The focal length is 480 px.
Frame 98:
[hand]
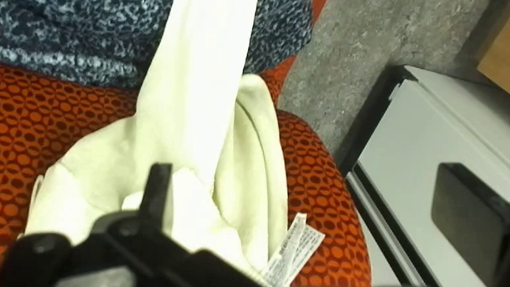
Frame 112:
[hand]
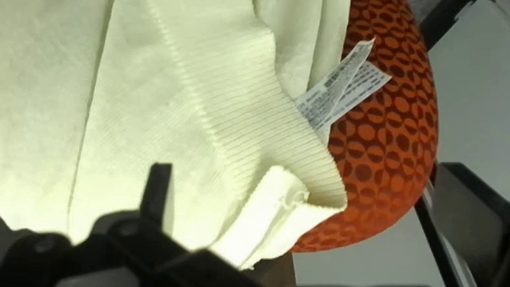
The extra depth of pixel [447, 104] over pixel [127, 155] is 894 mm.
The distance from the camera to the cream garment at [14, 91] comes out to 266 mm.
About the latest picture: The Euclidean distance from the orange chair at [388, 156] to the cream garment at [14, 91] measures 249 mm.
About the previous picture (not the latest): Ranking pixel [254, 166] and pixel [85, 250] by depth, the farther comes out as pixel [254, 166].
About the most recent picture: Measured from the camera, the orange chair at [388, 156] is 350 mm away.
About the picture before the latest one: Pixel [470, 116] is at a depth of 1263 mm.
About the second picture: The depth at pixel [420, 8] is 1330 mm.
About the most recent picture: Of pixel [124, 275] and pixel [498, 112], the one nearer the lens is pixel [124, 275].
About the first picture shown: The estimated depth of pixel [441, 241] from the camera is 1181 mm.
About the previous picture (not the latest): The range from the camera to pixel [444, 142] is 1226 mm.
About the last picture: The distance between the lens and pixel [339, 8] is 386 mm.
